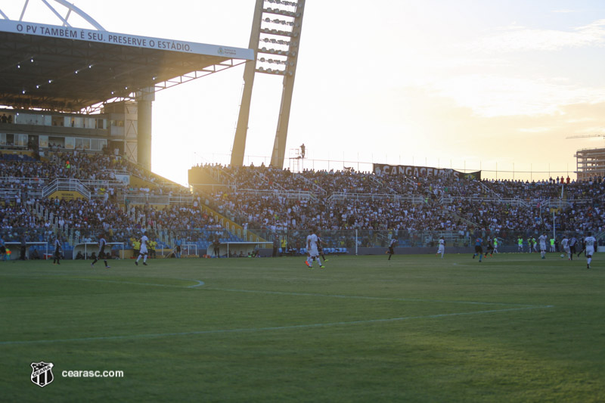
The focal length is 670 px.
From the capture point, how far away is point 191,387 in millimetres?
6434

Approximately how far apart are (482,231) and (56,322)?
50498mm

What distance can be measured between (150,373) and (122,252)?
131ft

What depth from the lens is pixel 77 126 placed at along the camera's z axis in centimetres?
7625

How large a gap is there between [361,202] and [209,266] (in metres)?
33.2

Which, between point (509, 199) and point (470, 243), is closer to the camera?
point (470, 243)

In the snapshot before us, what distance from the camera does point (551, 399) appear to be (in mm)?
6066

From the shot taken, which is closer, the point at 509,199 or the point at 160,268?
the point at 160,268

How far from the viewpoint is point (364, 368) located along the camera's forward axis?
24.1 feet

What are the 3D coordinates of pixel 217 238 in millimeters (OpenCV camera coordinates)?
(-6217, 2708, 48750)

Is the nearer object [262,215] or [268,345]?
[268,345]

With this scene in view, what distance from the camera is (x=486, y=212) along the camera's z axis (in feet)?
223

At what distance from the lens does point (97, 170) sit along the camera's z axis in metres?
59.9

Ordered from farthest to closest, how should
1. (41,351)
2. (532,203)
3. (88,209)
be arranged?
(532,203)
(88,209)
(41,351)

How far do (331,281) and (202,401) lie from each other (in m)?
15.9

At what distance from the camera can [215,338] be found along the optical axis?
931 cm

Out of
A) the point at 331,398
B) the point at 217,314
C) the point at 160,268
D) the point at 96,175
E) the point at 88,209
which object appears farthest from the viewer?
the point at 96,175

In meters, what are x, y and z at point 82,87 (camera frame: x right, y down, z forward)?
(-23.30, -12.11, 70.75)

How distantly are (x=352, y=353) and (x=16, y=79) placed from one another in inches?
2565

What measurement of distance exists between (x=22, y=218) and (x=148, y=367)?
1683 inches

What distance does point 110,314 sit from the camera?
12125 mm

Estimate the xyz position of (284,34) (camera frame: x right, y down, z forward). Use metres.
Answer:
(-1.86, -17.49, 69.81)

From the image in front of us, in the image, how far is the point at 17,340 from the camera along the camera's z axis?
8953mm
